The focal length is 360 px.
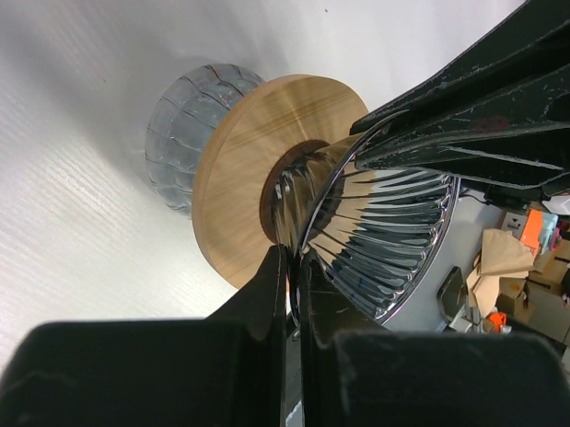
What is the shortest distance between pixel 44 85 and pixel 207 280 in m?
0.18

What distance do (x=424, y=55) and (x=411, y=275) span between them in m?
0.31

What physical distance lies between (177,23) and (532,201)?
0.44m

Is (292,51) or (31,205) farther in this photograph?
(292,51)

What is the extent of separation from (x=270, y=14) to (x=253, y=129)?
149 millimetres

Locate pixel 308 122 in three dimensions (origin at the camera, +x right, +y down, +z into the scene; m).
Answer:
(0.011, -0.042, 0.166)

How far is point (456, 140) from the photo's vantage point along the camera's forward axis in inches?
4.98

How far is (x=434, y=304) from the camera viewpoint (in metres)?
0.73

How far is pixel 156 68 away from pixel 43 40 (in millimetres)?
57

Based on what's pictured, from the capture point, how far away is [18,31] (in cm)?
16.8

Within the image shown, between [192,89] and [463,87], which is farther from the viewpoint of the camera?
[192,89]

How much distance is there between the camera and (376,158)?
15.1 centimetres

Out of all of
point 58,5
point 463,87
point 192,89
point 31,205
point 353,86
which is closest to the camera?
point 463,87

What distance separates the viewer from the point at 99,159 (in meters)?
0.21

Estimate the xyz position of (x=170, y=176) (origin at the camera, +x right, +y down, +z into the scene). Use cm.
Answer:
(-7.4, -2.4, 23.4)

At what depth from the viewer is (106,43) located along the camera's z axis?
0.634 feet

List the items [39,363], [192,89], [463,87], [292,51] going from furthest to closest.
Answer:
1. [292,51]
2. [192,89]
3. [463,87]
4. [39,363]

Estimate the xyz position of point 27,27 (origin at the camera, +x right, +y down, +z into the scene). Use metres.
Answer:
(-0.122, -0.088, 0.170)

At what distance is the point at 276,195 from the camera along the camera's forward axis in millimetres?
168

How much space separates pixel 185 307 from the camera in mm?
298

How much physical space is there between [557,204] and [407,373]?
1.613 ft

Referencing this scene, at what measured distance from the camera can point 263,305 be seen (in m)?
0.09

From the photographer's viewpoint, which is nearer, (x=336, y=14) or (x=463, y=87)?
(x=463, y=87)
